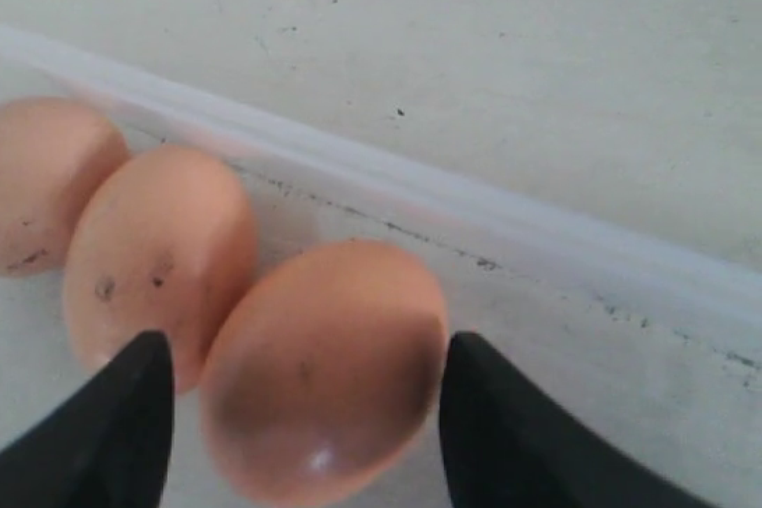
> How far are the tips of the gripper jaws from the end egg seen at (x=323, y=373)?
approximately 7 millimeters
